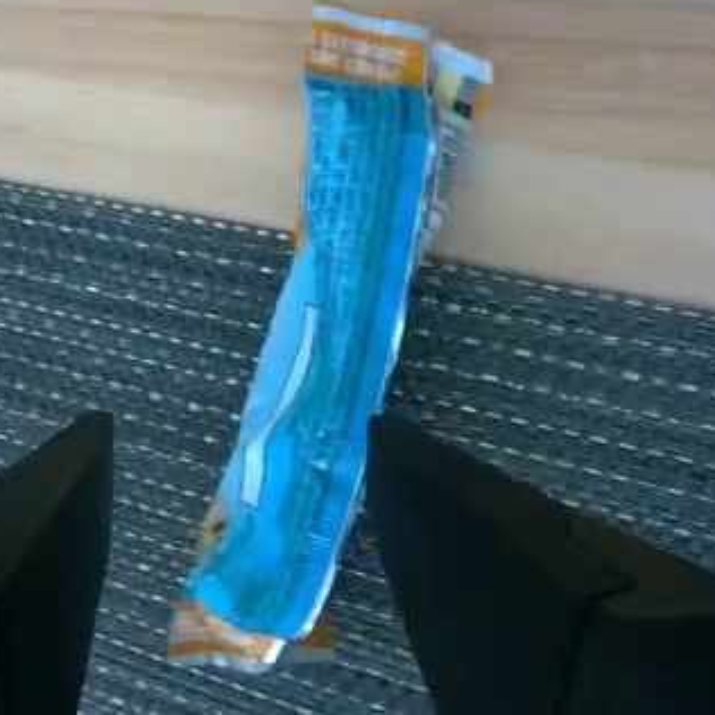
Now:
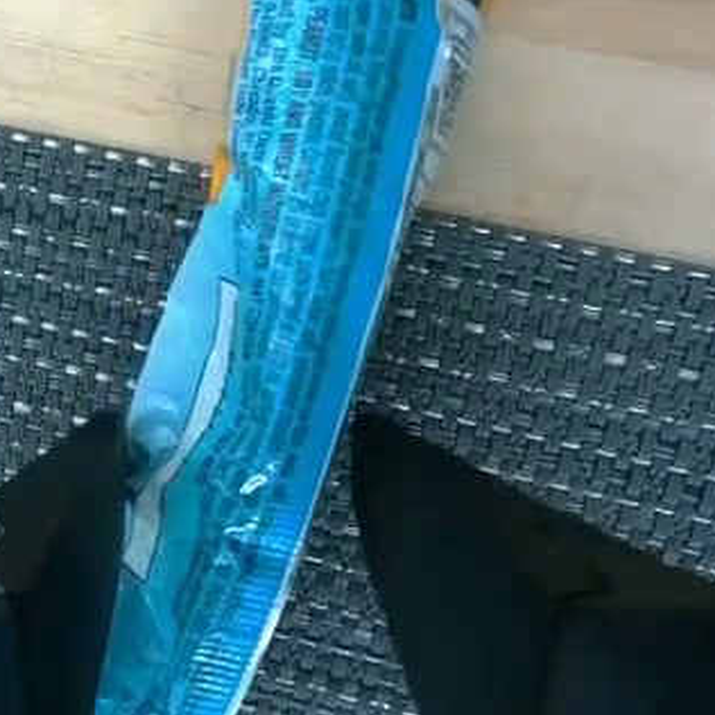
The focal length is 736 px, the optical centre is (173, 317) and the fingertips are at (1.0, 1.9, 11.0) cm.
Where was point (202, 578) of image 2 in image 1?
[297, 496]
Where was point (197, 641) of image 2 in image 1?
[297, 539]
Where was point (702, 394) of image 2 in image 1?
[700, 402]
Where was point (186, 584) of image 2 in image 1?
[286, 502]
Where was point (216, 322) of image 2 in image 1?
[302, 333]
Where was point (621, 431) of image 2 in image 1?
[638, 429]
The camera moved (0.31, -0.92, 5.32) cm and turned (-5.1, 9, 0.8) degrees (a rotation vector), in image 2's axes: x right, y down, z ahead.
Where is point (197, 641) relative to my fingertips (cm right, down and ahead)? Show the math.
Match in image 1: (297, 539)
Lens distortion: small
Without the rotation = (297, 539) rotated by (5.1, -9, -0.8) degrees = (181, 466)
Disparity in y = 466 − 641 = -175 px
Pixels from centre = 466 − 317 = 149 px
Depth = (focal length × move down − pixels from centre × move ahead) ÷ disparity = (736 × (-0.92) − 149 × 5.32) ÷ (-175) = (-677.12 − 792.68) ÷ (-175) = -1469.8 ÷ (-175) = 8.4 cm
Right of the camera = (x − centre x) × depth ÷ focal length = (197 − 173) × 8.4 ÷ 736 = 0.3 cm
Down from the camera = (y − centre y) × depth ÷ focal length = (641 − 317) × 8.4 ÷ 736 = 3.7 cm
Offset = (right, down, depth) − fingertips = (0.3, 3.7, 8.4) − (1.0, 1.9, 11.0) = (-0.7, 1.8, -2.6) cm
Between the fingers? maybe
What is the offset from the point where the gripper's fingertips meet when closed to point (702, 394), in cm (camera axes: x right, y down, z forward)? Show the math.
Match in image 1: (700, 402)
Lens distortion: small
Without the rotation = (700, 402) rotated by (5.1, -9, -0.8) degrees = (540, 325)
Disparity in x = 540 − 702 = -162 px
Pixels from centre = 540 − 173 = 367 px
Depth = (focal length × move right − pixels from centre × move ahead) ÷ disparity = (736 × 0.31 − 367 × 5.32) ÷ (-162) = (228.16 − 1952.44) ÷ (-162) = -1724.28 ÷ (-162) = 10.6 cm
Right of the camera = (x − centre x) × depth ÷ focal length = (702 − 173) × 10.6 ÷ 736 = 7.6 cm
Down from the camera = (y − centre y) × depth ÷ focal length = (394 − 317) × 10.6 ÷ 736 = 1.1 cm
Offset = (right, down, depth) − fingertips = (7.6, 1.1, 10.6) − (1.0, 1.9, 11.0) = (6.6, -0.8, -0.4) cm
Between the fingers? no
